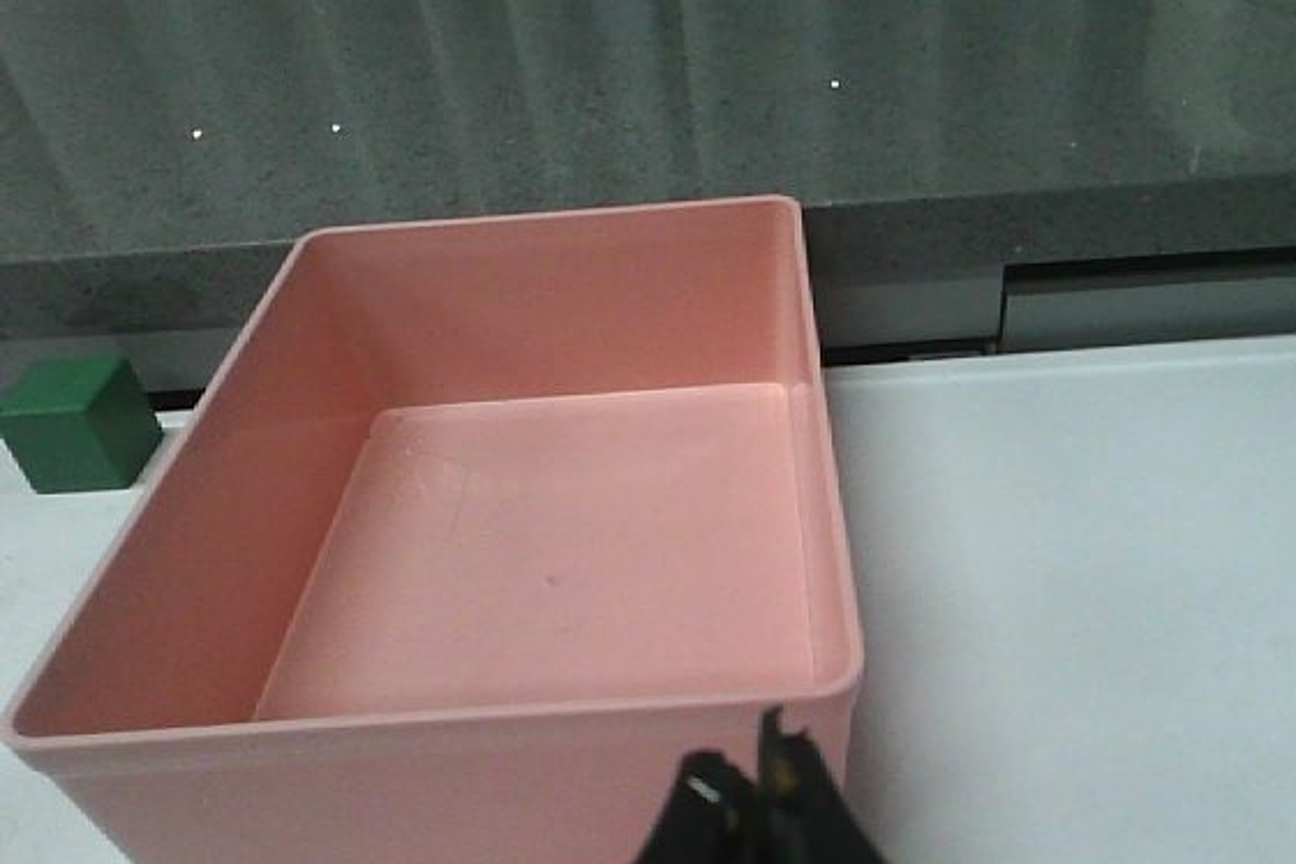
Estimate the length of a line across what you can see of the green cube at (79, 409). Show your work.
True span: about 6.5 cm
Edges: (77, 358), (83, 489)
Span in pixels = sqrt((83 - 77)^2 + (489 - 358)^2) = 131 px
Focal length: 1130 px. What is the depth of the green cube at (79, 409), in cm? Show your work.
Depth = focal length * true span / span in pixels = 1130 * 6.5 / 131 = 56.1 cm
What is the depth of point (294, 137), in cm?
66.1
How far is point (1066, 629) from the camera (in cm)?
44.9
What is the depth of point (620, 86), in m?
0.69
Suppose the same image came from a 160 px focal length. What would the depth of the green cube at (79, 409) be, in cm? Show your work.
Depth = focal length * true span / span in pixels = 160 * 6.5 / 131 = 7.9 cm
